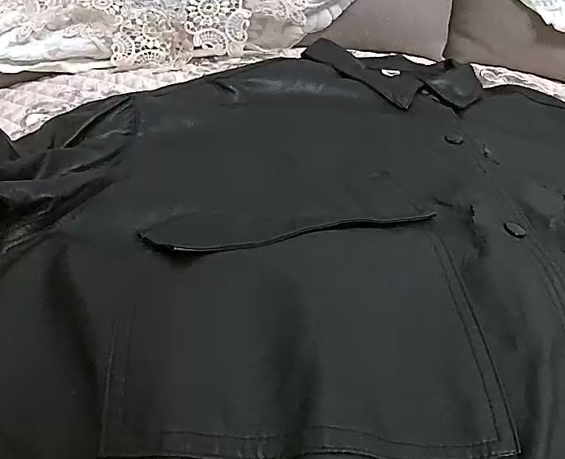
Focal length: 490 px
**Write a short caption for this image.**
Black jacket laid out on a bed

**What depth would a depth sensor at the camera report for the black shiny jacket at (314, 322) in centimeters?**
That's 20.7 centimetres.

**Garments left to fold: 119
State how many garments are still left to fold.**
There are 119 garments left to fold.

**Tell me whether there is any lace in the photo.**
Yes, there is some lace near the top.

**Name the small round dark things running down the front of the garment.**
Buttons

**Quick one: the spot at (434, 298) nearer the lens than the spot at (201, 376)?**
Nope.

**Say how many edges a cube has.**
A cube has 12 edges.

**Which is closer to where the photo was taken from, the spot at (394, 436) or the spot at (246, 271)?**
It's the spot at (394, 436).

